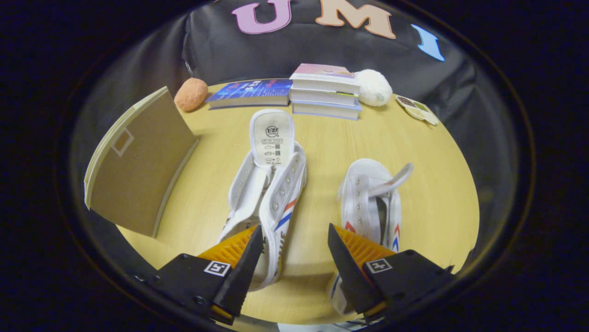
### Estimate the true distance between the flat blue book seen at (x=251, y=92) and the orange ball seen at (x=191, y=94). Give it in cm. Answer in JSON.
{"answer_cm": 24.1}

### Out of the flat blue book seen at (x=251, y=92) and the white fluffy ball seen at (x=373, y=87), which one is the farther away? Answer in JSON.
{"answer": "flat blue book"}

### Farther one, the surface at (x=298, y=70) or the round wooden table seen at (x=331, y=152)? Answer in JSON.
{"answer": "surface at (x=298, y=70)"}

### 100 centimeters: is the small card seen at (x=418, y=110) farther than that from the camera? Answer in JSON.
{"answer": false}

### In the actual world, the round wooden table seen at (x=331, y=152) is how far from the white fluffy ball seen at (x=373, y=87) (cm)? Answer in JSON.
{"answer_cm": 27.6}

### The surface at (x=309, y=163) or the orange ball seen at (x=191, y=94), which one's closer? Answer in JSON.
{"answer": "surface at (x=309, y=163)"}

